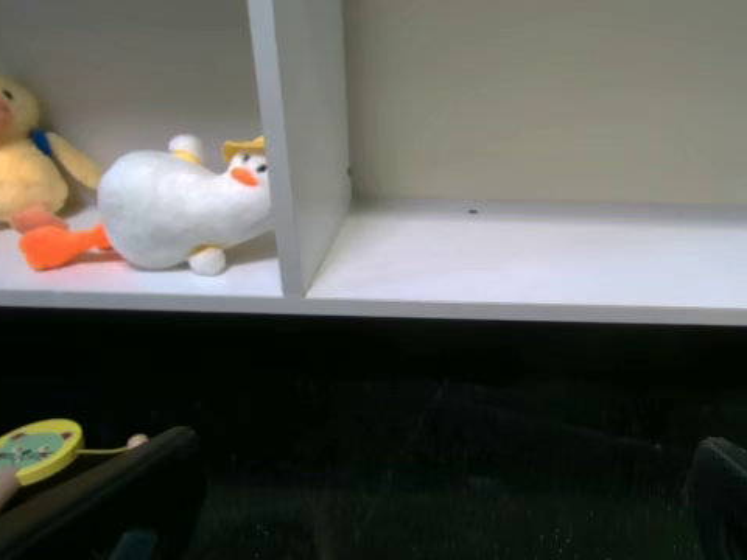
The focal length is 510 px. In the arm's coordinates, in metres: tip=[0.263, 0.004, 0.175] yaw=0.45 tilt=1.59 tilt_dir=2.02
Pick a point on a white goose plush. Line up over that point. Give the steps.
White goose plush: at (181, 212)
Going straight down, the gripper lands: below the image
Offset right in the image ≈ -0.172 m
Offset up in the image ≈ 0.225 m
Image right, in the arm's axes = (cos(yaw), sin(yaw)) = (cos(0.45), sin(0.45)) = (0.900, 0.435)
Image up, in the arm's axes = (-sin(yaw), cos(yaw)) = (-0.435, 0.900)
Move = offset right × image right + offset up × image up = -0.172 × (0.900, 0.435) + 0.225 × (-0.435, 0.900) = (-0.253, 0.128) m
Target = tip + move = (0.263, 0.004) + (-0.253, 0.128) = (0.010, 0.132) m
Length of the move = √((-0.253)² + 0.128²) = 0.284 m
Already lined up (within 0.02 m)? 0.284 ≥ 0.02, so no
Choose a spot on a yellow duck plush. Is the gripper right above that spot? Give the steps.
Yellow duck plush: at (11, 184)
Going straight down, the gripper lands: below the image
Offset right in the image ≈ -0.325 m
Offset up in the image ≈ 0.281 m
Image right, in the arm's axes = (cos(yaw), sin(yaw)) = (cos(0.45), sin(0.45)) = (0.900, 0.435)
Image up, in the arm's axes = (-sin(yaw), cos(yaw)) = (-0.435, 0.900)
Move = offset right × image right + offset up × image up = -0.325 × (0.900, 0.435) + 0.281 × (-0.435, 0.900) = (-0.415, 0.112) m
Target = tip + move = (0.263, 0.004) + (-0.415, 0.112) = (-0.152, 0.116) m
Length of the move = √((-0.415)² + 0.112²) = 0.430 m
Lined up (within 0.02 m)? 0.430 ≥ 0.02, so no
